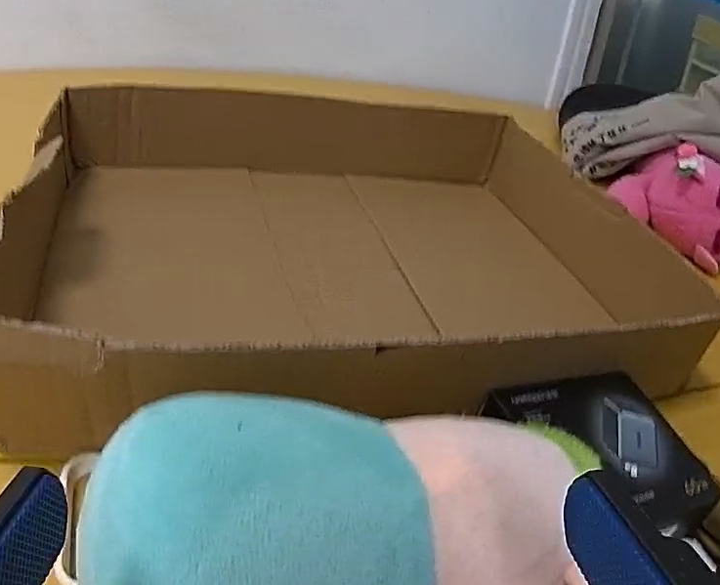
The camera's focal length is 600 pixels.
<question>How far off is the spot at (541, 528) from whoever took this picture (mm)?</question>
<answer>167 millimetres</answer>
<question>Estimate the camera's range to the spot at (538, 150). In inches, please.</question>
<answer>21.9 inches</answer>
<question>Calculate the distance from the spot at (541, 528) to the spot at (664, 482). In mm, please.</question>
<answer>129 millimetres</answer>
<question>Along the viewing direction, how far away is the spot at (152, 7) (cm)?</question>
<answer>83.0 centimetres</answer>
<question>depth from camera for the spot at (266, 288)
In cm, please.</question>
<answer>39.5 centimetres</answer>
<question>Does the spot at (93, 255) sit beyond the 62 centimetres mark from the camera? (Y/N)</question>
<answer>N</answer>
